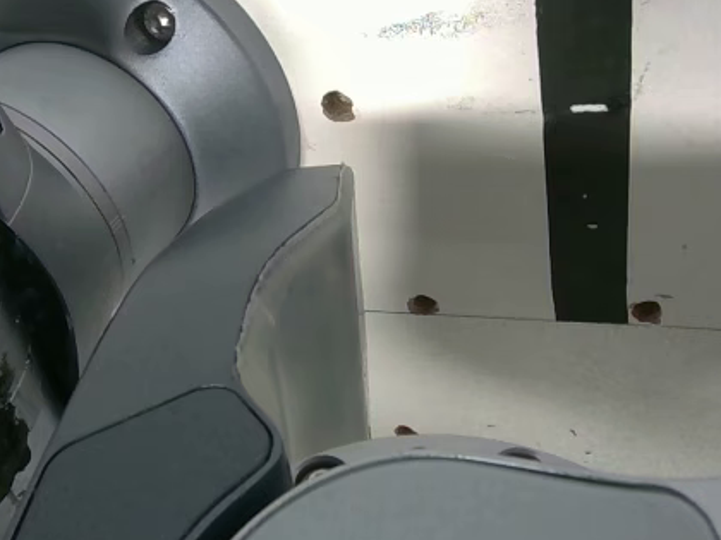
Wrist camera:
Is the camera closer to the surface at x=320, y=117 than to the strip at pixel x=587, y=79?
No
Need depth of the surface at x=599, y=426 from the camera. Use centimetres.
I'd estimate 22.5 centimetres.
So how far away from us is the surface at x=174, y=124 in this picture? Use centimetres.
It's about 16.5 centimetres away.
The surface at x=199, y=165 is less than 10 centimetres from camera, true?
No
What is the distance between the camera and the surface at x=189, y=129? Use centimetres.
Depth: 16.7 centimetres.
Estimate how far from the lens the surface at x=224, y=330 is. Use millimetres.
Maybe 82 millimetres.
